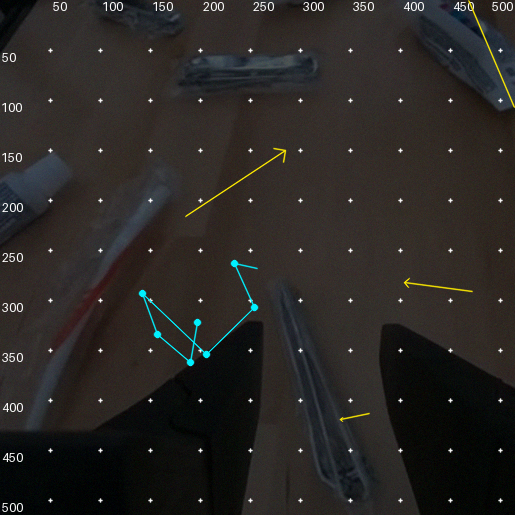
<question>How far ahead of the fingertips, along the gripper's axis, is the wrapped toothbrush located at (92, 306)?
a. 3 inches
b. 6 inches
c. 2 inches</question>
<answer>a.</answer>
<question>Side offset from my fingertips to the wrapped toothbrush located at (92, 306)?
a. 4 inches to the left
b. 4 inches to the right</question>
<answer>a.</answer>
